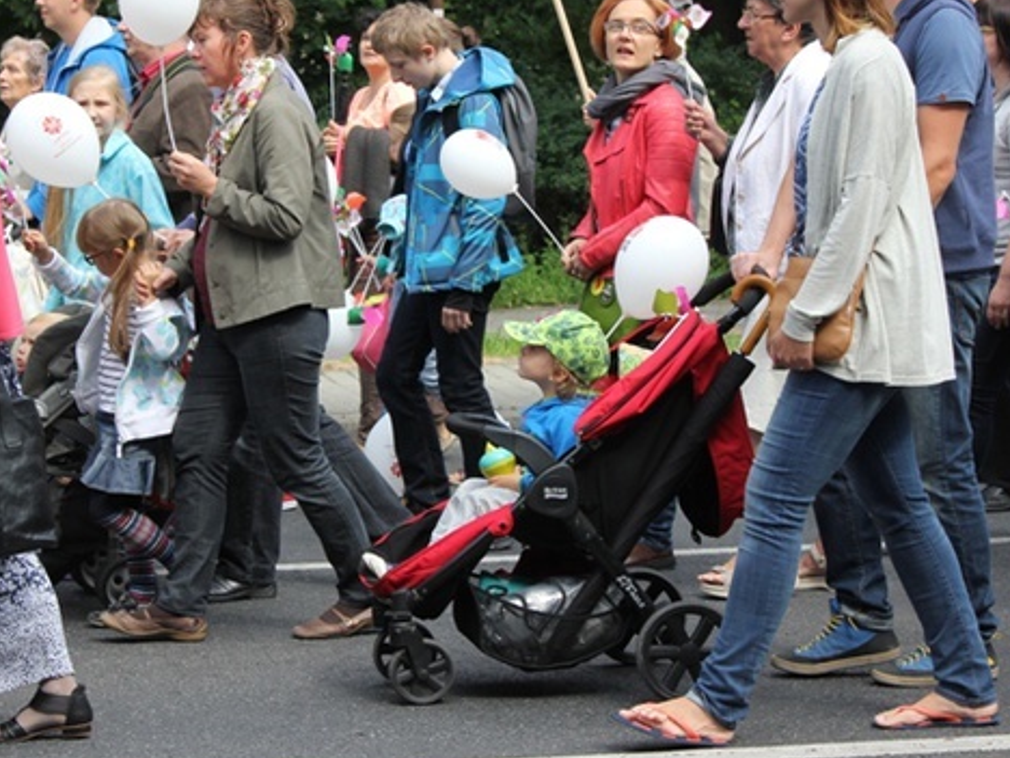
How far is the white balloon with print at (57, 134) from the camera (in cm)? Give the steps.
Opposite edges: (2, 138), (99, 138)
Real size ≈ 29.7 cm
Size in pixels = 99 − 2 = 97 px
Focal length ≈ 4390 px
Depth = focal length × real size ÷ size in pixels = 4390 × 29.7 ÷ 97 = 1344.2 cm
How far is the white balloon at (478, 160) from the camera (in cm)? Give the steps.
Opposite edges: (439, 164), (516, 164)
Real size ≈ 26.2 cm
Size in pixels = 516 − 439 = 77 px
Depth = focal length × real size ÷ size in pixels = 4390 × 26.2 ÷ 77 = 1493.7 cm
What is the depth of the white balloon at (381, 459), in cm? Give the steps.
Opposite edges: (382, 414), (398, 494)
Real size ≈ 32.4 cm
Size in pixels = √((398 − 382)² + (494 − 414)²) = 82 px
Depth = focal length × real size ÷ size in pixels = 4390 × 32.4 ÷ 82 = 1734.6 cm
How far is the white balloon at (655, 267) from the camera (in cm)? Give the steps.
Opposite edges: (653, 217), (653, 316)
Real size ≈ 31.4 cm
Size in pixels = 316 − 217 = 99 px
Depth = focal length × real size ÷ size in pixels = 4390 × 31.4 ÷ 99 = 1392.4 cm
